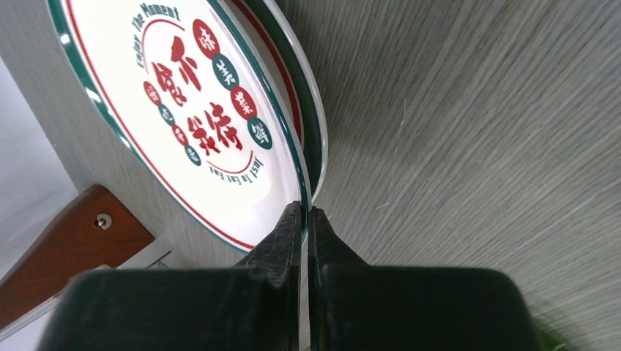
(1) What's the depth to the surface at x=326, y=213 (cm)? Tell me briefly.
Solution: Looking through the camera, the surface at x=326, y=213 is about 22.6 cm away.
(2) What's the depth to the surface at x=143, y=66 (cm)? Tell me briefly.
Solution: Looking through the camera, the surface at x=143, y=66 is about 18.4 cm away.
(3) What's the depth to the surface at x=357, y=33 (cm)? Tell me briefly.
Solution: Looking through the camera, the surface at x=357, y=33 is about 13.7 cm away.
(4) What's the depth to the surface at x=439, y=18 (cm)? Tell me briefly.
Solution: Looking through the camera, the surface at x=439, y=18 is about 11.9 cm away.
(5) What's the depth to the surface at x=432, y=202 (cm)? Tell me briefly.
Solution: Looking through the camera, the surface at x=432, y=202 is about 17.4 cm away.
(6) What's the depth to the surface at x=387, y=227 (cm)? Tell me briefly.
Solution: Looking through the camera, the surface at x=387, y=227 is about 20.5 cm away.
